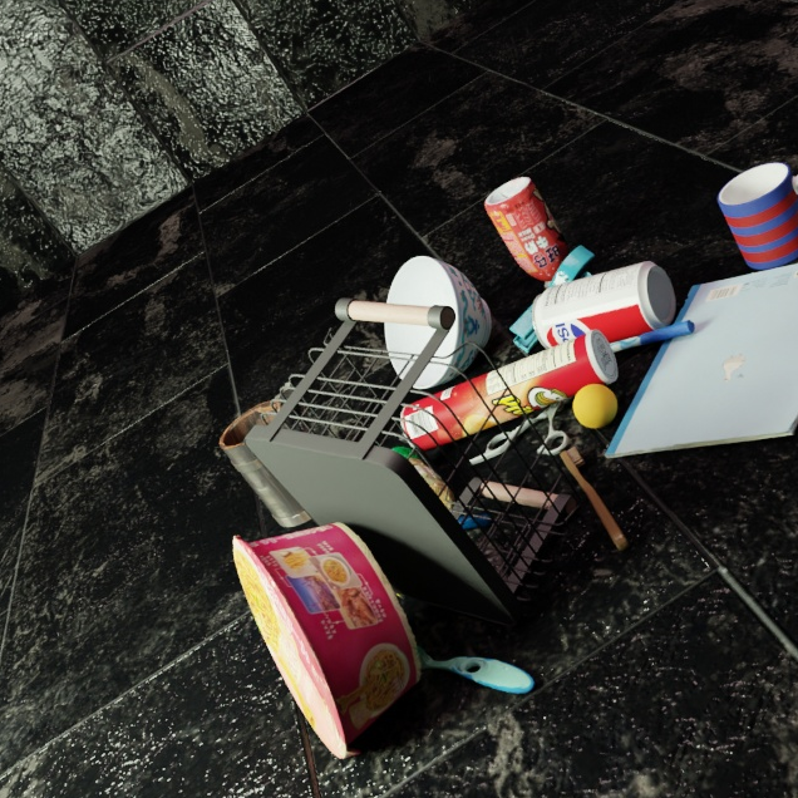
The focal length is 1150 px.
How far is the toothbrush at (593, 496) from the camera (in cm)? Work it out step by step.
Edges: (566, 449), (623, 550)
Physical size across the line of sight ≈ 9.6 cm
Size in the image = √((623 − 566)² + (550 − 449)²) = 116 px
Depth = focal length × physical size / size in the image = 1150 × 9.6 / 116 = 95.2 cm
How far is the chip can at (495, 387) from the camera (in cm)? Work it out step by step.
Edges: (405, 433), (614, 351)
Physical size across the line of sight ≈ 21.4 cm
Size in the image = √((614 − 405)² + (433 − 351)²) = 225 px
Depth = focal length × physical size / size in the image = 1150 × 21.4 / 225 = 109.4 cm
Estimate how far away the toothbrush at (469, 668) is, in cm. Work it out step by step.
Edges: (417, 650), (534, 686)
Physical size across the line of sight ≈ 9.1 cm
Size in the image = √((534 − 417)² + (686 − 650)²) = 122 px
Depth = focal length × physical size / size in the image = 1150 × 9.1 / 122 = 85.8 cm
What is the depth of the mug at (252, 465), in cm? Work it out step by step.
Edges: (258, 403), (290, 529)
Physical size across the line of sight ≈ 13.6 cm
Size in the image = √((290 − 258)² + (529 − 403)²) = 130 px
Depth = focal length × physical size / size in the image = 1150 × 13.6 / 130 = 120.3 cm
